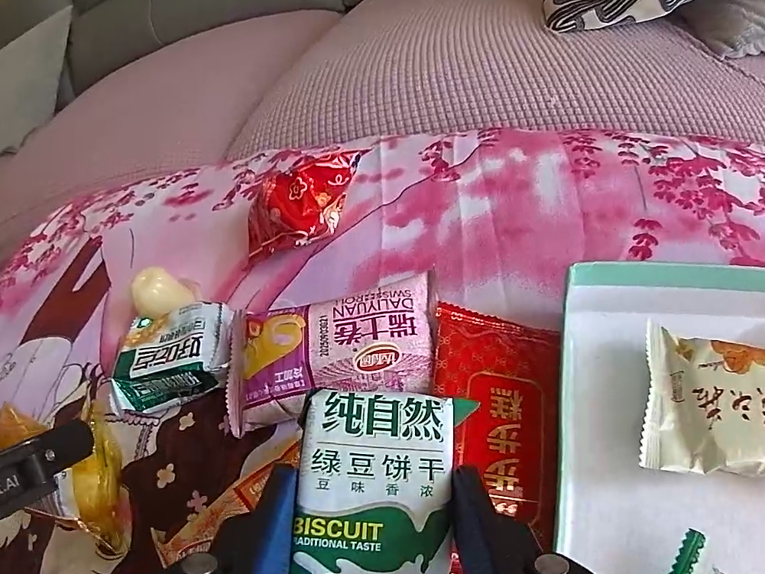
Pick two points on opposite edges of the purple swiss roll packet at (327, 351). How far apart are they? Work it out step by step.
Actual span ≈ 8.6 cm
Opposite edges: (240, 369), (432, 331)
Span in pixels = √((432 - 240)² + (369 - 331)²) = 196 px
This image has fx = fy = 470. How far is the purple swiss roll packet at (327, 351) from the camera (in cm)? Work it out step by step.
Depth = focal length × actual span / span in pixels = 470 × 8.6 / 196 = 20.6 cm
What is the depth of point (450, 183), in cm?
27.6
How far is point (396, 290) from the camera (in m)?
0.20
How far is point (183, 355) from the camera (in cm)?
22.1
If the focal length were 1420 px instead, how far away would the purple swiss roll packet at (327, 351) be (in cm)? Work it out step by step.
Depth = focal length × actual span / span in pixels = 1420 × 8.6 / 196 = 62.3 cm
